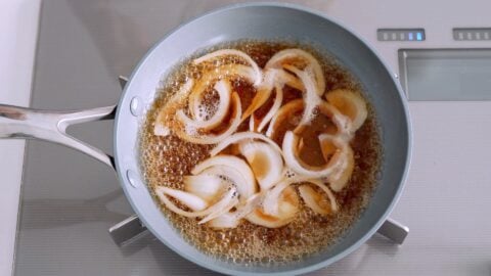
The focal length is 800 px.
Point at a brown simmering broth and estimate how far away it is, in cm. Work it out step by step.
Location: (252, 235)
Opposite edges: (141, 141), (370, 194)
Apparent size = sqrt((370 - 141)**2 + (194 - 141)**2) = 235 px
Actual size ~ 20.6 cm
Distance from the camera = focal length * actual size / apparent size = 800 * 20.6 / 235 = 70.1 cm
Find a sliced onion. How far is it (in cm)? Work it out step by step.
Location: (196, 213)
Opposite edges: (161, 200), (235, 198)
Apparent size = sqrt((235 - 161)**2 + (200 - 198)**2) = 74 px
Actual size ~ 6.6 cm
Distance from the camera = focal length * actual size / apparent size = 800 * 6.6 / 74 = 71.4 cm
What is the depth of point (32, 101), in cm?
77.4
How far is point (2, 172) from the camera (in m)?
0.75
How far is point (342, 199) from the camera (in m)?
0.70
